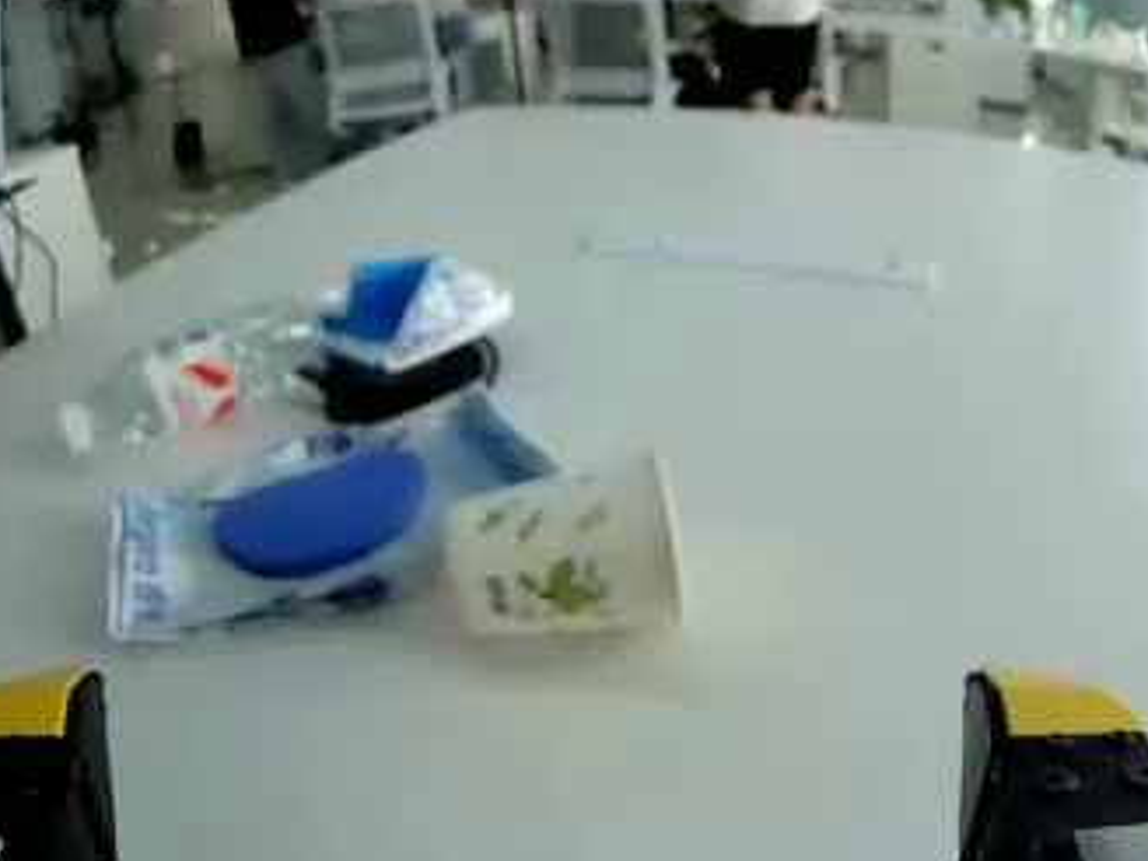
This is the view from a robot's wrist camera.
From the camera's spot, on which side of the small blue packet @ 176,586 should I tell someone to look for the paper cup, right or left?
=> right
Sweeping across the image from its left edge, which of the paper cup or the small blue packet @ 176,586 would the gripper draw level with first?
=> the small blue packet
